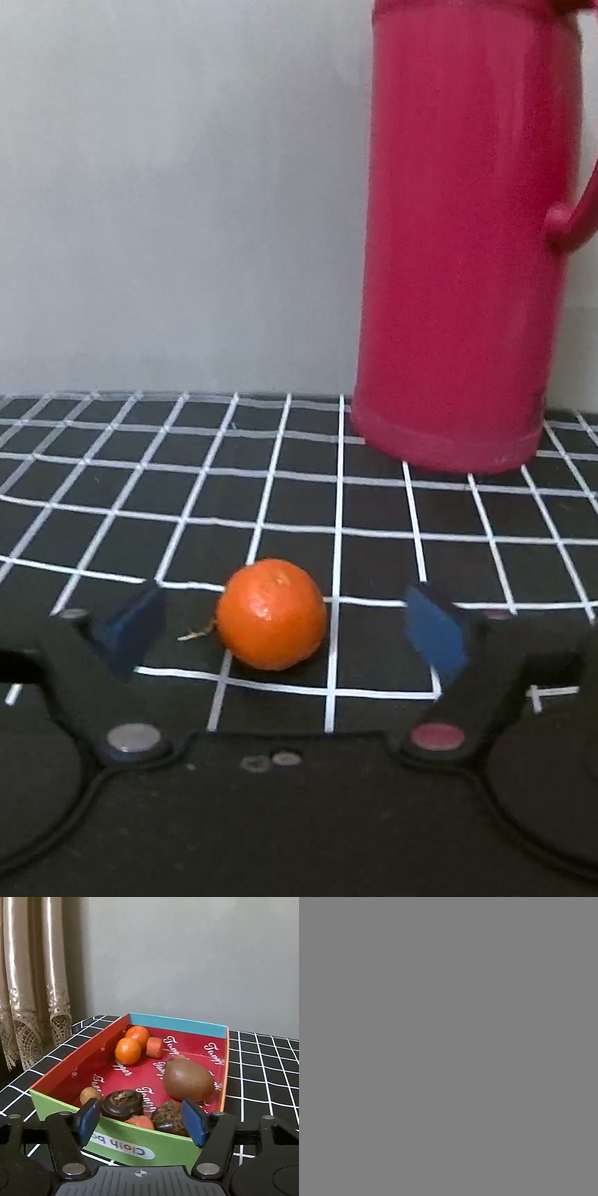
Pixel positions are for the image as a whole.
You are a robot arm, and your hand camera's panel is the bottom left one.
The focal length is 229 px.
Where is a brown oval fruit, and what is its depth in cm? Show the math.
Position in the image: (188, 1080)
Endpoints: (164, 1072), (214, 1092)
Apparent size = √((214 − 164)² + (1092 − 1072)²) = 54 px
Physical size ≈ 6.2 cm
Depth = focal length × physical size ÷ apparent size = 229 × 6.2 ÷ 54 = 26.3 cm
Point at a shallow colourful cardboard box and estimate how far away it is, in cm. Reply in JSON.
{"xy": [129, 1146], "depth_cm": 16.6}
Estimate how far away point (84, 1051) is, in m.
0.276
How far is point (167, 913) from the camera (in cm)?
45.2
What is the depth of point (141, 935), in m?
0.495
